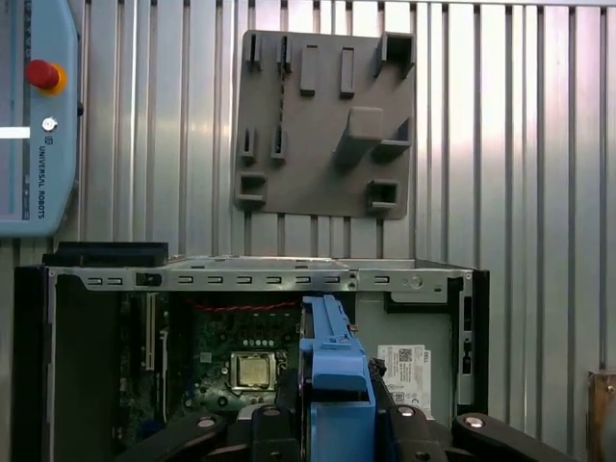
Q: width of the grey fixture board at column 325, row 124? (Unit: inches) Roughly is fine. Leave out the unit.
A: 8
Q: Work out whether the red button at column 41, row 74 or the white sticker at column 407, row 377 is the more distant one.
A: red button
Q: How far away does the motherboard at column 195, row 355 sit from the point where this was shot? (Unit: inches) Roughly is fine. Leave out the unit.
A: 17
